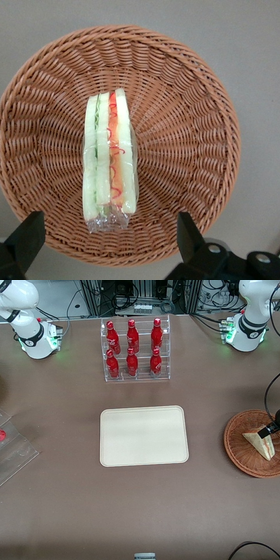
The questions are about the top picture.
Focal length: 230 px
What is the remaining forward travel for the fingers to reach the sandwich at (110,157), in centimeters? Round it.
6
